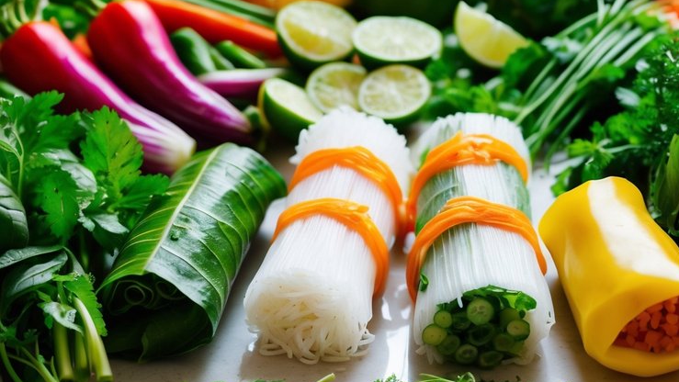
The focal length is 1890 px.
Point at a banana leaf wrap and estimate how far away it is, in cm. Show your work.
Pixel: (186, 254)
Edge pixels: (124, 353), (252, 150)
Size in pixels = sqrt((252 - 124)**2 + (353 - 150)**2) = 240 px
Physical size ~ 10.1 cm
Depth = focal length * physical size / size in pixels = 1890 * 10.1 / 240 = 79.5 cm
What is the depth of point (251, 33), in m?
1.015
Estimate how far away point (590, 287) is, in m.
0.783
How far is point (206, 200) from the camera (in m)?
0.826
